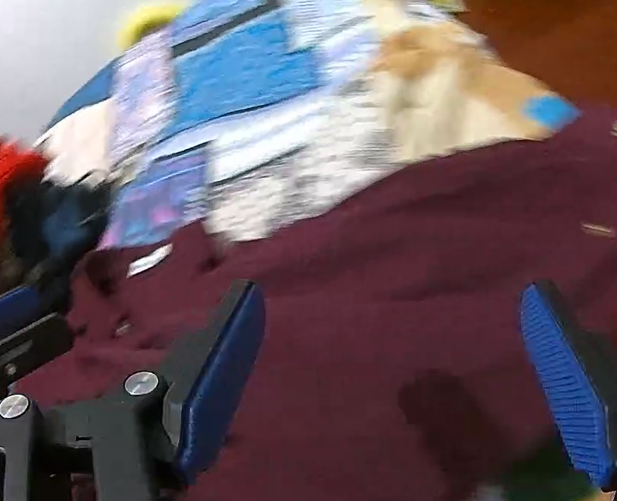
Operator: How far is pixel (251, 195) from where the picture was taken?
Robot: 47.1 centimetres
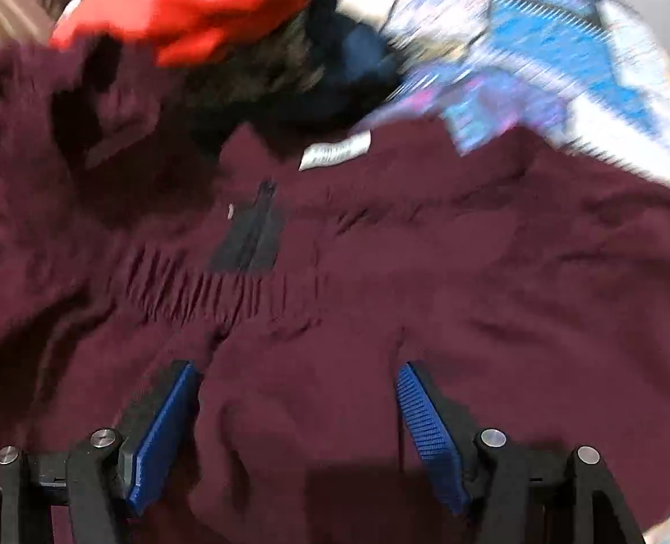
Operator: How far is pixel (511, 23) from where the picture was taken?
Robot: 39.6 centimetres
